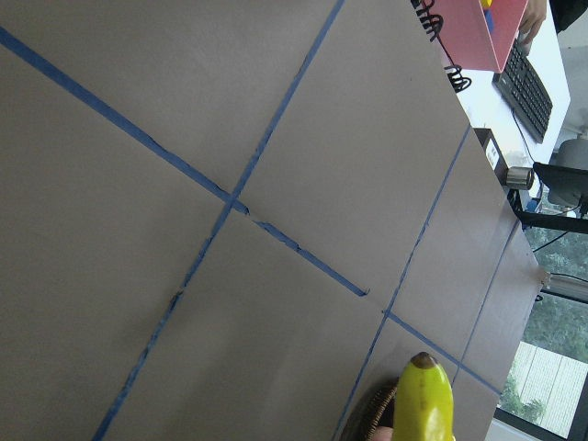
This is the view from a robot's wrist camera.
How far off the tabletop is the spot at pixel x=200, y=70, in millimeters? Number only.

0

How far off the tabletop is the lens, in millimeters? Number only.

371

